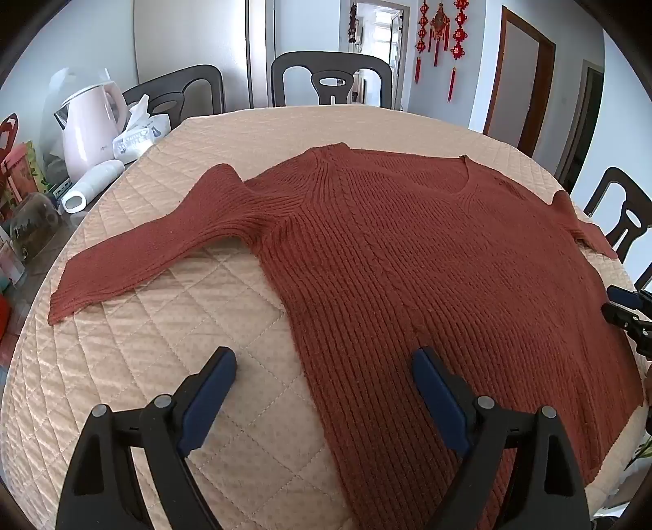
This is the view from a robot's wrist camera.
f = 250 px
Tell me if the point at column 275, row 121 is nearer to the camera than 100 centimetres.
yes
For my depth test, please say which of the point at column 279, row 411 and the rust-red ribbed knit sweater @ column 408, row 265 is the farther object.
rust-red ribbed knit sweater @ column 408, row 265
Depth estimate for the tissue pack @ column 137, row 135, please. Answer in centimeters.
34.5
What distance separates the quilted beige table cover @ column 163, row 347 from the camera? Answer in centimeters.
12.6
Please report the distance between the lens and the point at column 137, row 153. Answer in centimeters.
35.7
